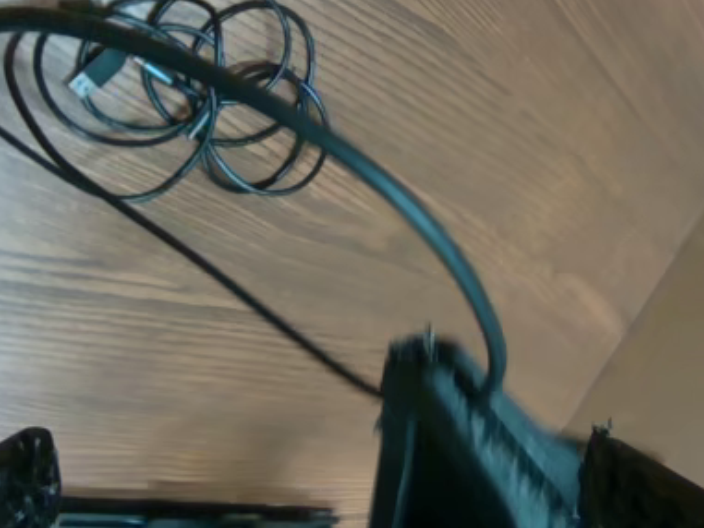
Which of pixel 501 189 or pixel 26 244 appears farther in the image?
pixel 501 189

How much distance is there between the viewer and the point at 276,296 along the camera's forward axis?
521 millimetres

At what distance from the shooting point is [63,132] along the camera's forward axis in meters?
0.369

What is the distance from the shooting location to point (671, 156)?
0.787 meters

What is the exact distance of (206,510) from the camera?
0.577 m

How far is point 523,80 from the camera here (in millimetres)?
578

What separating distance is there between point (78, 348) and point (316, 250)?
0.679 feet

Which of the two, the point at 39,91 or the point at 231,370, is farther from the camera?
the point at 231,370

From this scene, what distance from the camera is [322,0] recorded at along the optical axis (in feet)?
1.410

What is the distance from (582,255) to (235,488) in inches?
19.68

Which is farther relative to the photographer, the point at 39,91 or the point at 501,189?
the point at 501,189

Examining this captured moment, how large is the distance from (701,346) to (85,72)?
85.8 centimetres

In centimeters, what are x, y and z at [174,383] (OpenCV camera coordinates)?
(-14.9, 10.0, 49.9)

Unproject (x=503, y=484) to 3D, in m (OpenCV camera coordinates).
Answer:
(0.036, 0.053, 0.147)

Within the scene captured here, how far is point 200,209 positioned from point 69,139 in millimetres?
106

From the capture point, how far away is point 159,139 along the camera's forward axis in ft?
1.322

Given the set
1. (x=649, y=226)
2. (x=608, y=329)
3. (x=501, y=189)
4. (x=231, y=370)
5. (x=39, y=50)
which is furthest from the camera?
(x=608, y=329)

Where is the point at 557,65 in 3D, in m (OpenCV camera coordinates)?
(0.202, -0.197, 0.596)

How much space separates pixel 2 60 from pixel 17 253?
0.404 feet

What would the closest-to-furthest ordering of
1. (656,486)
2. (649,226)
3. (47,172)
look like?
(656,486), (47,172), (649,226)

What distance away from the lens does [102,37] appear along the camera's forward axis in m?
0.357

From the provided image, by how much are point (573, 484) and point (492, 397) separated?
0.033 meters

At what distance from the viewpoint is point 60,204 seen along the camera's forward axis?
0.387 metres
